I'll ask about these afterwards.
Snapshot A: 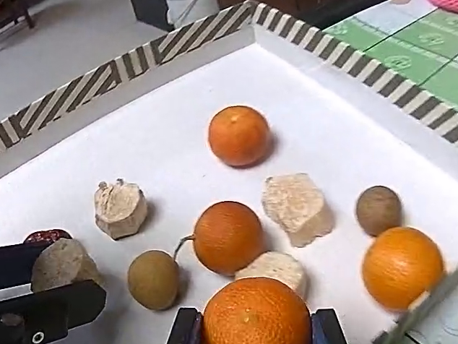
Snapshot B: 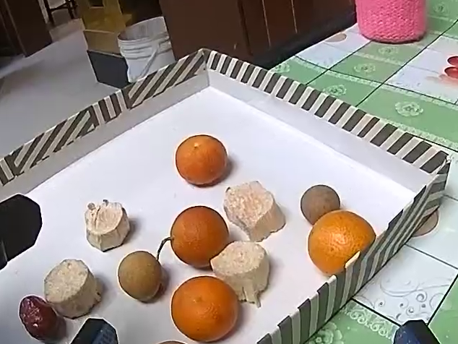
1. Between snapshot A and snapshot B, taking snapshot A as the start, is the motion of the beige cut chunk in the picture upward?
no
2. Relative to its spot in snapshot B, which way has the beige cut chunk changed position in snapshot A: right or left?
right
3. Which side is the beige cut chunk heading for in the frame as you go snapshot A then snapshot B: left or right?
left
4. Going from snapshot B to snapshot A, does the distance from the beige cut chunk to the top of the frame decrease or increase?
decrease
